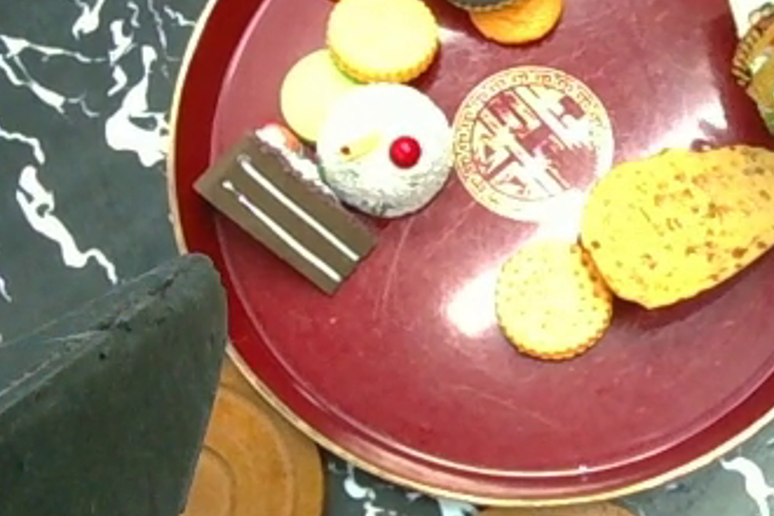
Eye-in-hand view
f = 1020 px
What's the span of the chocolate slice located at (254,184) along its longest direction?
2.8 inches
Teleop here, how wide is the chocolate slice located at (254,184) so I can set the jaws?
1.3 inches
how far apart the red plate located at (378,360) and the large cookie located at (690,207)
5.6 inches
